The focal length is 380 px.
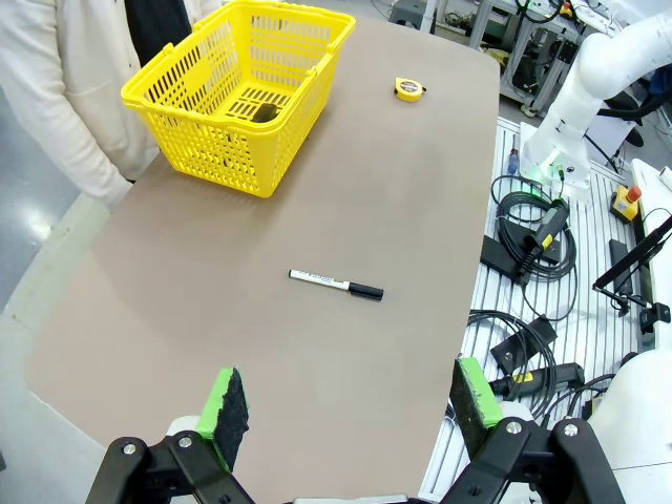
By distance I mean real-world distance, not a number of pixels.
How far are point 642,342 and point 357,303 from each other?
0.73 meters

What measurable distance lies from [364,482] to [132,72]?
2.431ft

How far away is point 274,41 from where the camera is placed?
634 millimetres

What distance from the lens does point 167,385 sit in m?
0.45

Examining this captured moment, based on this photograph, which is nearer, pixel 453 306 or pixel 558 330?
pixel 453 306

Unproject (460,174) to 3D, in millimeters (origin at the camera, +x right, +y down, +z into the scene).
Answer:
(221, -177, 670)

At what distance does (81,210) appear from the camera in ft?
5.23

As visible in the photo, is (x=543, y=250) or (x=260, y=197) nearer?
(x=260, y=197)

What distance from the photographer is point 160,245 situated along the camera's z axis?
54.2 cm

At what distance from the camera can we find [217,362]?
18.62 inches

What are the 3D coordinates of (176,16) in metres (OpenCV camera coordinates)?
(-0.289, -0.444, 0.515)

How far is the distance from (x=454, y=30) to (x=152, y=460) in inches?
124.56

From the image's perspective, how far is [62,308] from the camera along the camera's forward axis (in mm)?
477

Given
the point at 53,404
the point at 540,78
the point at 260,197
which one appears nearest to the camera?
the point at 53,404

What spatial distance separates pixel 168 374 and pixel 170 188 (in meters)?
0.31

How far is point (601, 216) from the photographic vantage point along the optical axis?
0.86 metres

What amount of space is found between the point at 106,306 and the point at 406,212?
498 millimetres

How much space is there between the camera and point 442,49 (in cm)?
88.8

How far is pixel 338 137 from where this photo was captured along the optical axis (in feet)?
2.23

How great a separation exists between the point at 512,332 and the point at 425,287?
10.64 inches

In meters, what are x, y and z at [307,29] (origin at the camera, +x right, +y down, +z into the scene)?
(-0.064, -0.441, 0.600)

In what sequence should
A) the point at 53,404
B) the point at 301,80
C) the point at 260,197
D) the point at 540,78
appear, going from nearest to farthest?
1. the point at 53,404
2. the point at 260,197
3. the point at 301,80
4. the point at 540,78

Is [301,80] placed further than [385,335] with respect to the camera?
Yes
